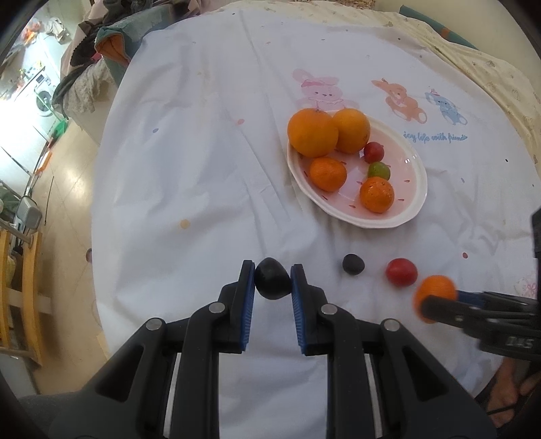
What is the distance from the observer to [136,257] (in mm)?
186

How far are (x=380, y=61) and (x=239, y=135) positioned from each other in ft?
1.529

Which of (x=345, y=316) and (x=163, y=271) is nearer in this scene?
(x=345, y=316)

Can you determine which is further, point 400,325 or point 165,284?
point 165,284

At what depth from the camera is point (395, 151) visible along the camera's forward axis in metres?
0.269

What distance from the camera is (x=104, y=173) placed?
23.1 centimetres

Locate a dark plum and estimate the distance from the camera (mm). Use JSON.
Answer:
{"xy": [272, 283], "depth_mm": 108}

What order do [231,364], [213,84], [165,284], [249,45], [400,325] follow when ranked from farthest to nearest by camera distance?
[249,45] → [213,84] → [165,284] → [231,364] → [400,325]

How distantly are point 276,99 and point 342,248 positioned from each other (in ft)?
0.828

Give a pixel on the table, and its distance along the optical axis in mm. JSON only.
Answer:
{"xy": [189, 176], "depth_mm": 227}

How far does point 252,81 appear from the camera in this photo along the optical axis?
317mm

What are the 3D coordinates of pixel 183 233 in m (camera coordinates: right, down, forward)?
(-0.089, 0.018, 0.198)

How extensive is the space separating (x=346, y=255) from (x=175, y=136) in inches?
10.63

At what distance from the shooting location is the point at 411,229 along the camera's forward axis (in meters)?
0.219

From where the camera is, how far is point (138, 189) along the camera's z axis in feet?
0.716

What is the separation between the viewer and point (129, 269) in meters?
0.181

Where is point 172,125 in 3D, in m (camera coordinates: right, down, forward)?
(-0.150, -0.138, 0.268)

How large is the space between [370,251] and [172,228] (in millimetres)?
216

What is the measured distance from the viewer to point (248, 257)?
7.62 inches
